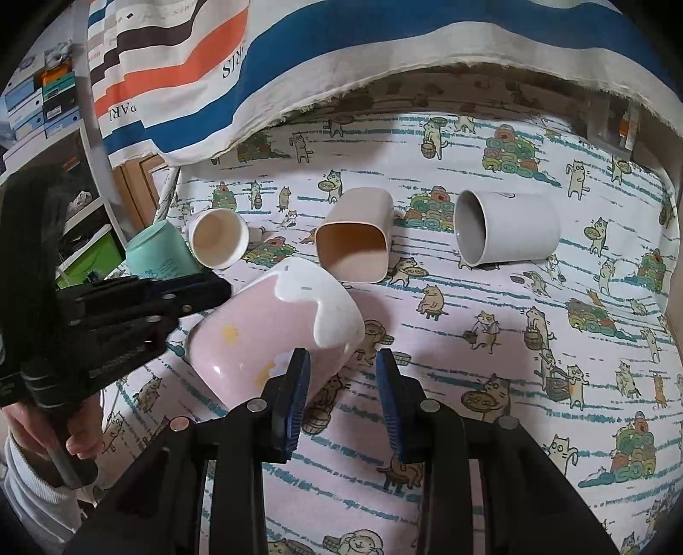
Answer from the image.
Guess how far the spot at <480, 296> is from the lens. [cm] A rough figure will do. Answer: Approximately 22 centimeters.
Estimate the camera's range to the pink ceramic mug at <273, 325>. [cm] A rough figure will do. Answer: Close to 13 centimeters.
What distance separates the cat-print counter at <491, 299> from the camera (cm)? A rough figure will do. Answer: It's about 22 centimeters away.
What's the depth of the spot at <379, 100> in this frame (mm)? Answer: About 341 millimeters from the camera.
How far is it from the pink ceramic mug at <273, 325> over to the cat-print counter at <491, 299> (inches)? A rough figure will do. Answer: It's about 8 inches.
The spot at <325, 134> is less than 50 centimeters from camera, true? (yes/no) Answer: Yes.
